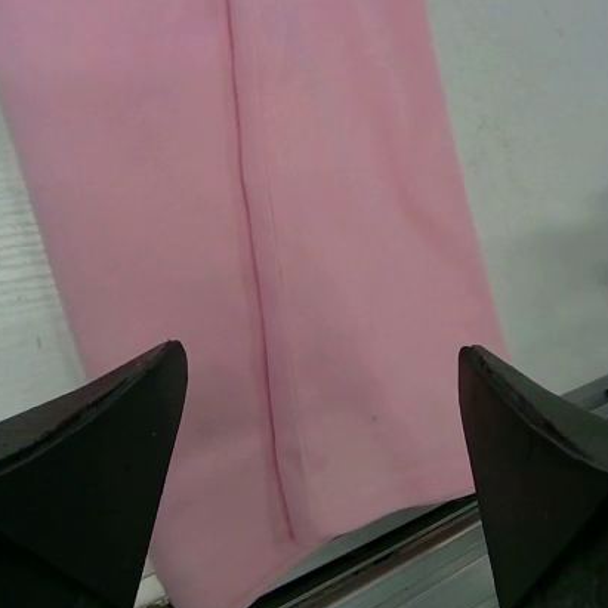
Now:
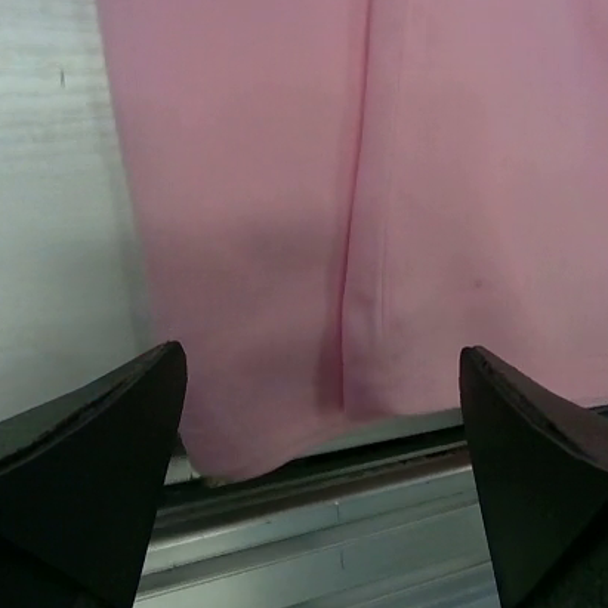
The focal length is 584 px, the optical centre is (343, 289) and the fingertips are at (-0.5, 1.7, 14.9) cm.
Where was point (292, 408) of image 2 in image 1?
[251, 547]
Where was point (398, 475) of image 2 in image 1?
[354, 585]
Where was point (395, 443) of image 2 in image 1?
[341, 560]
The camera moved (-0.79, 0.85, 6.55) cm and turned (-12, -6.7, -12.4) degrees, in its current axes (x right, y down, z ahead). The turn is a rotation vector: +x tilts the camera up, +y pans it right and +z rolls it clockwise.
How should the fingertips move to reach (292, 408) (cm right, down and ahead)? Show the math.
Match in image 1: (251, 547)
Lens distortion: small, but there's too little parallax to triangulate reliably
Estimated depth ≈ 19.6 cm
Right of the camera = (x - centre x) * depth / focal length = (292 - 343) * 19.6 / 584 = -1.7 cm
Down from the camera = (y - centre y) * depth / focal length = (408 - 289) * 19.6 / 584 = 4.0 cm
From the fingertips = (right, down, depth) - fingertips = (-1.7, 4.0, 19.6) - (-0.5, 1.7, 14.9) = (-1.2, 2.3, 4.7) cm
Between the fingers? no
